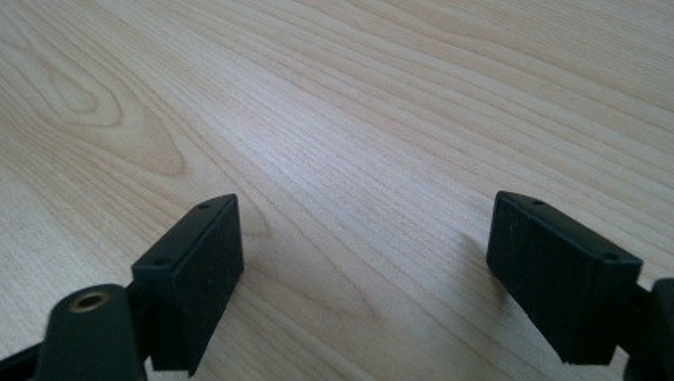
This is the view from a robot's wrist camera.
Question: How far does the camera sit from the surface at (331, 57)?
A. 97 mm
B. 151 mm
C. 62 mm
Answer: B.

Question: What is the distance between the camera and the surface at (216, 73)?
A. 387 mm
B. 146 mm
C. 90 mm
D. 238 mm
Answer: B.

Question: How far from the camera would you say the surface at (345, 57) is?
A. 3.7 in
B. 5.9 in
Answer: B.

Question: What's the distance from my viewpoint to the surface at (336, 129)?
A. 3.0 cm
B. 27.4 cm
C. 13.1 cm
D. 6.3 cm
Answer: C.

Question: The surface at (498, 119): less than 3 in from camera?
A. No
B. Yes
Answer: A.

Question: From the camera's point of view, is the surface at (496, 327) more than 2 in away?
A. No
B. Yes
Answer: B.

